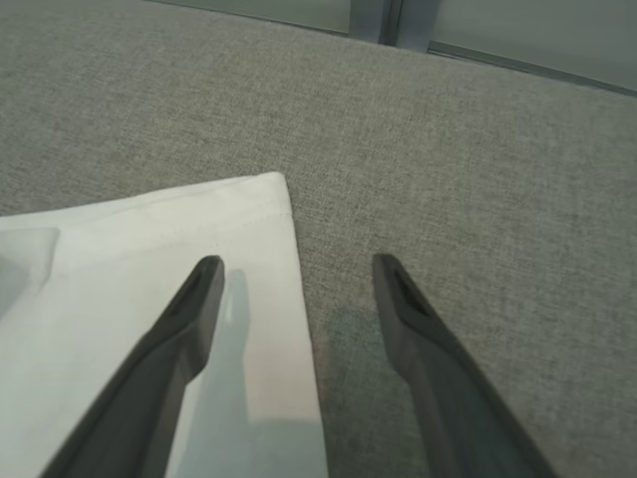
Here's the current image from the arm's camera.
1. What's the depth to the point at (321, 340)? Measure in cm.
Approx. 13.0cm
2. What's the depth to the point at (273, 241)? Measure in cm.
Approx. 13.8cm
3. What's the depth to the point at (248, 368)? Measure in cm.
Approx. 12.2cm
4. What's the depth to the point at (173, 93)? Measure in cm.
Approx. 16.4cm
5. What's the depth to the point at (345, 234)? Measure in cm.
Approx. 14.3cm
